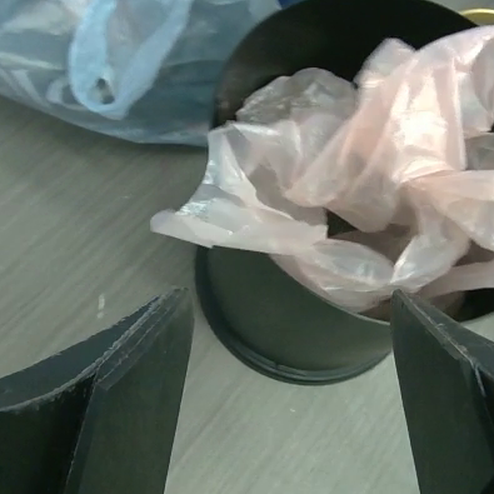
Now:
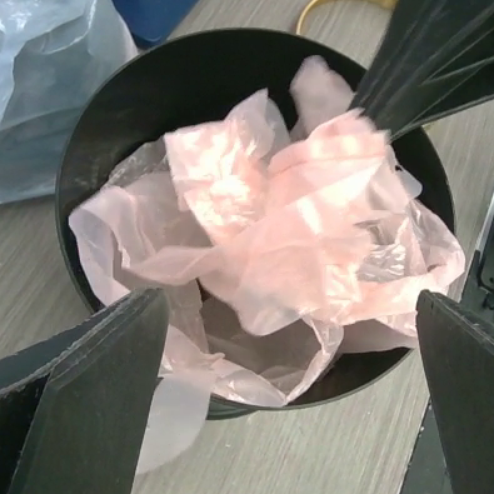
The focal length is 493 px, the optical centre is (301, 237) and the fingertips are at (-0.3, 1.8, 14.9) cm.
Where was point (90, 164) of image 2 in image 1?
[233, 85]
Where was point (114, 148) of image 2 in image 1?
[254, 76]
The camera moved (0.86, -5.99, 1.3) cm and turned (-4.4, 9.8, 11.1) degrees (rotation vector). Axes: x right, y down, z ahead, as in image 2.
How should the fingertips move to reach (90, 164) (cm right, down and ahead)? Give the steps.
Same point in image 1: (233, 85)
Lens distortion: small
Without the rotation = (233, 85) rotated by (4.4, -9.8, -11.1) degrees = (107, 60)
Parallax in y = 60 - 164 = -104 px
Pixels from centre = 60 - 237 = -177 px
Depth = (focal length × move down - pixels from centre × move ahead) / parallax = (493 × (-5.99) - (-177) × 1.3) / (-104) = (-2953.07 - (-230.1)) / (-104) = -2722.97 / (-104) = 26.2 cm
Right of the camera = (x - centre x) × depth / focal length = (90 - 301) × 26.2 / 493 = -11.2 cm
Down from the camera = (y - centre y) × depth / focal length = (164 - 237) × 26.2 / 493 = -3.9 cm
Offset = (right, down, depth) - fingertips = (-11.2, -3.9, 26.2) - (-0.3, 1.8, 14.9) = (-10.9, -5.7, 11.3) cm
Would the fingertips close on that exact spot? no
